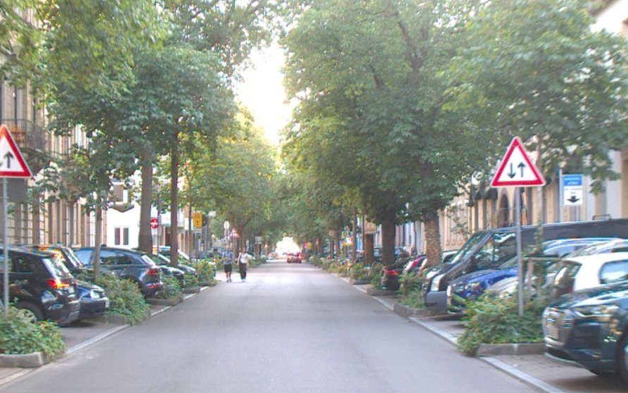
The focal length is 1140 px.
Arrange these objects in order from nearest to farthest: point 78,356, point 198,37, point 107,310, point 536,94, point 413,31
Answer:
point 78,356
point 536,94
point 107,310
point 413,31
point 198,37

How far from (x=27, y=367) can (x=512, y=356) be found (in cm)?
716

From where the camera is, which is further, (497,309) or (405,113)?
(405,113)

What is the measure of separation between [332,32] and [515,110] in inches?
430

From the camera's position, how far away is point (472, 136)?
3402cm

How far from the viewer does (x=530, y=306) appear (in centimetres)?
1807

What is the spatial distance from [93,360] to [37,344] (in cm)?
98

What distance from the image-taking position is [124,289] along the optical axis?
2676 cm

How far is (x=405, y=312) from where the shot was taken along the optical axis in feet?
96.8

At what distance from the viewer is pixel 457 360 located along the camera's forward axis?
17323 millimetres

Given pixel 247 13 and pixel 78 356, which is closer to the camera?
pixel 78 356

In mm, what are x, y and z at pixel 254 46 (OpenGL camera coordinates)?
(-1927, 4546, -36426)

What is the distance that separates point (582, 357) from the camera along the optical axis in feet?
42.3

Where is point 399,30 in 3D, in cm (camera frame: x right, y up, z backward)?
(243, 453, -3308)

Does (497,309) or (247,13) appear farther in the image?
(247,13)

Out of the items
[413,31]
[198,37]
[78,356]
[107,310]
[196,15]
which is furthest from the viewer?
[196,15]

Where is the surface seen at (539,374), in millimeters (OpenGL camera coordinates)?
(2937, -2215, -14936)

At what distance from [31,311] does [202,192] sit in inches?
1400

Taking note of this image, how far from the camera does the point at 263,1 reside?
3396cm

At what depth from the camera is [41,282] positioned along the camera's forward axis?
64.7ft

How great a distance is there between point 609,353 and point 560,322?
91 cm

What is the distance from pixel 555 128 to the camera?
58.7ft

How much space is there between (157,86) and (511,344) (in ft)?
40.7
